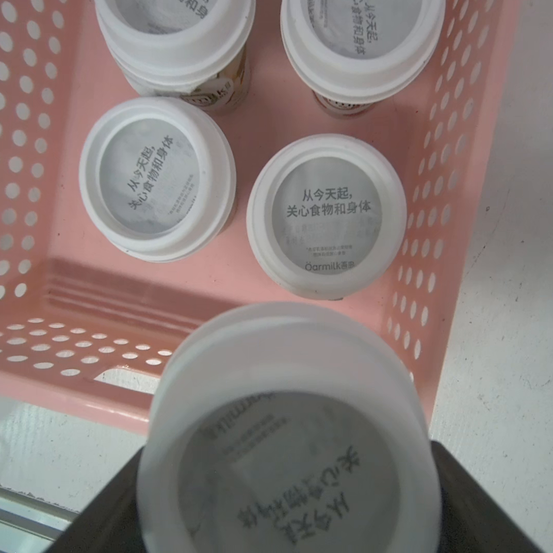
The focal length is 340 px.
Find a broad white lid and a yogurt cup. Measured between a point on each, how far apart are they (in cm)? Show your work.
Broad white lid: pixel (364, 173), depth ≈ 15.4 cm
Yogurt cup: pixel (158, 164), depth ≈ 16.3 cm
Difference in the image plane ≈ 9.5 cm
Depth difference = 16.3 - 15.4 = 0.9 cm
Total distance = sqrt(difference in the image plane^2 + depth difference^2) = sqrt(9.5^2 + 0.9^2) = 9.5 cm
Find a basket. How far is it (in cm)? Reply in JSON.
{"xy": [31, 309], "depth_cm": 24.0}
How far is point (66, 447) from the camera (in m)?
0.250
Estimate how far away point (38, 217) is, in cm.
23.6
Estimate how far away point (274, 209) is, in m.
0.162
